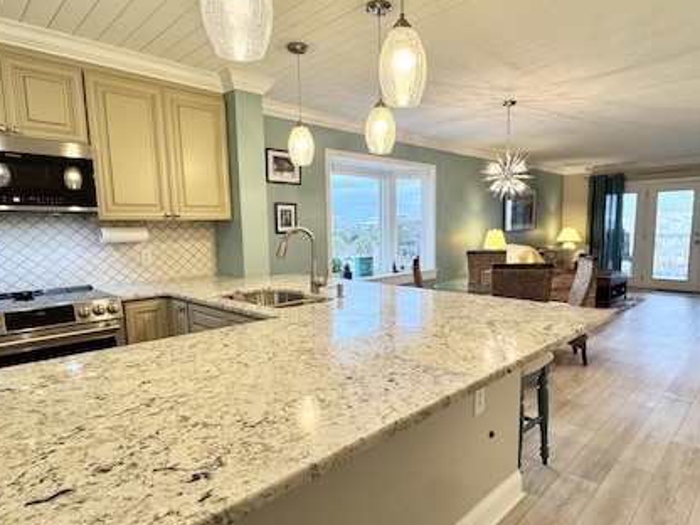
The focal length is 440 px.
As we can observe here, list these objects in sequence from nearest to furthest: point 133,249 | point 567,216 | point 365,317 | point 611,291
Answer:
1. point 365,317
2. point 133,249
3. point 611,291
4. point 567,216

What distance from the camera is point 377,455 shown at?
1.30m

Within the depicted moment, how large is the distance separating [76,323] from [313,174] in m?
2.42

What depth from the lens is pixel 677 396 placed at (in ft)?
9.91

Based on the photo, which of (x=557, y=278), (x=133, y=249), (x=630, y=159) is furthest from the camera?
(x=630, y=159)

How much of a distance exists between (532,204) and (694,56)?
5.04 metres

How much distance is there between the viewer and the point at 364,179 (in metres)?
5.11

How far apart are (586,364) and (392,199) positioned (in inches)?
111

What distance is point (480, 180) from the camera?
6308 mm

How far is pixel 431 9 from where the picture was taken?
2300 millimetres

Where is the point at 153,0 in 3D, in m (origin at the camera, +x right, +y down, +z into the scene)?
(-0.96, -1.30, 2.34)

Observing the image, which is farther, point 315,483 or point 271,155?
point 271,155

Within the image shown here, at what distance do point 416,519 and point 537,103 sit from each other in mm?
3768

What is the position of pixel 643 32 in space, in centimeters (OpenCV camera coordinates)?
(172, -133, 249)

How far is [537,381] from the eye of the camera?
7.21 feet

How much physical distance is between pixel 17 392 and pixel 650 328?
19.1 feet

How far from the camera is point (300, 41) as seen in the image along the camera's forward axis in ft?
9.00

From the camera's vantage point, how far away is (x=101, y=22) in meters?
2.60

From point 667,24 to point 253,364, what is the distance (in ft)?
9.32

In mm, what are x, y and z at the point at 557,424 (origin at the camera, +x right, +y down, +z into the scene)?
(1358, 1059, 2692)

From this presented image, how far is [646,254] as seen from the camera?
774 centimetres

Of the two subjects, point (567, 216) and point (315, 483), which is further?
point (567, 216)

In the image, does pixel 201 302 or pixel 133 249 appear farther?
pixel 133 249
